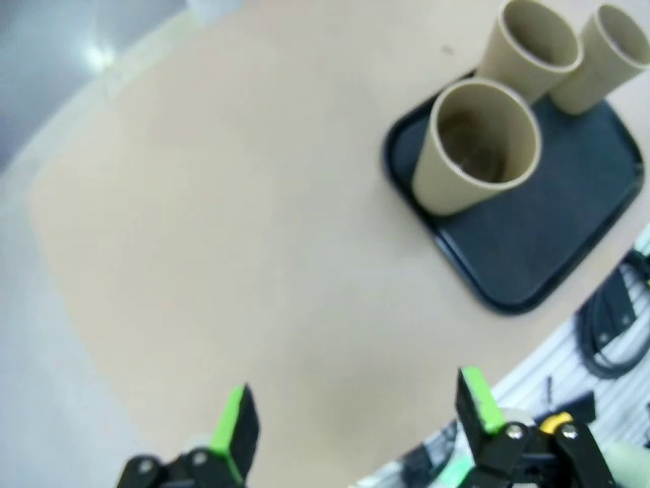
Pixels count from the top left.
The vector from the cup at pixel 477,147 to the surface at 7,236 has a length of 1.760 m.
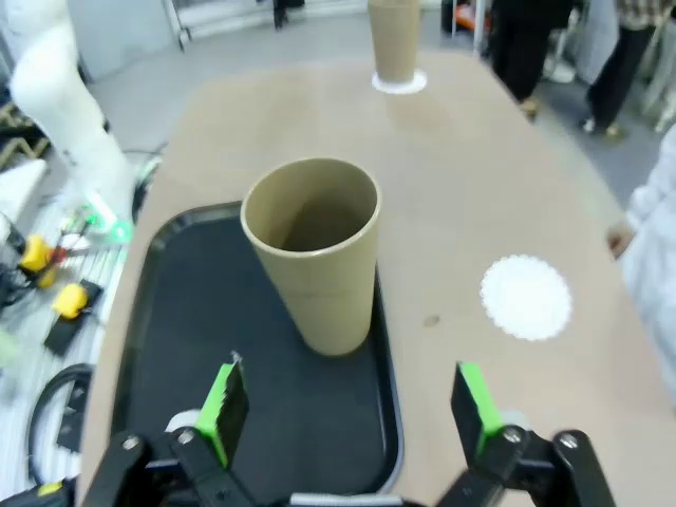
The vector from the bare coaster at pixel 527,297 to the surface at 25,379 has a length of 0.777 m.
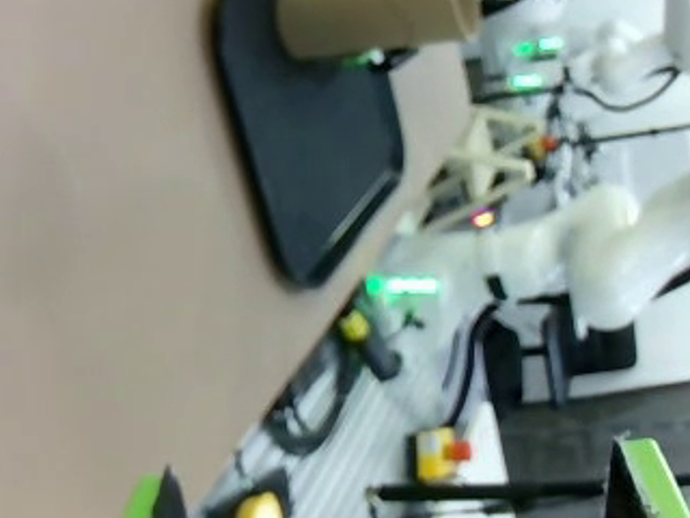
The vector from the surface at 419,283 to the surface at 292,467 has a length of 0.353 m.
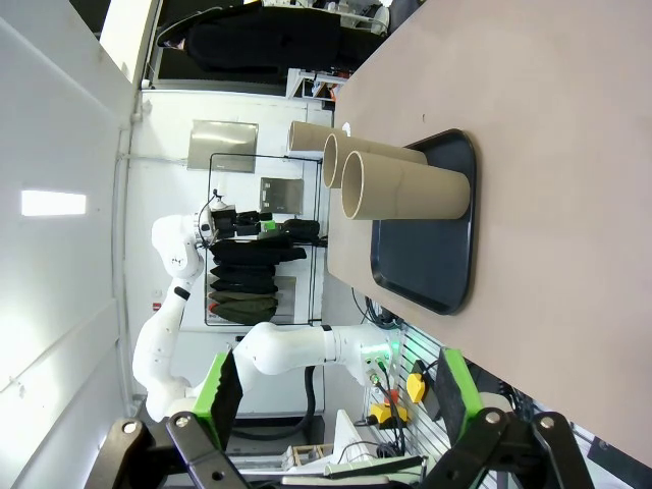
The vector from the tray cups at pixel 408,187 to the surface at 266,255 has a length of 3.588 m.
